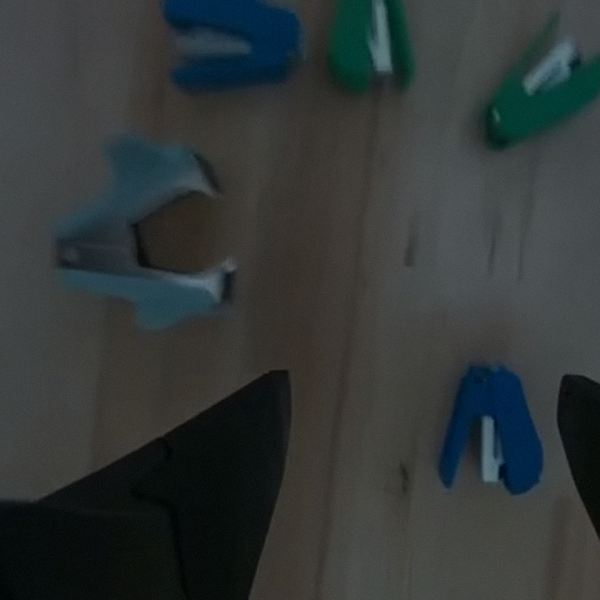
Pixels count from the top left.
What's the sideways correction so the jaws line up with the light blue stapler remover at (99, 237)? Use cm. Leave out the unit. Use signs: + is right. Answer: -9.0
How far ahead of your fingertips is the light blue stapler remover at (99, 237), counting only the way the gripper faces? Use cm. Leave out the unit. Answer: 5.5
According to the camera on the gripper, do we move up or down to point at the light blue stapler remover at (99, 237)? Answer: up
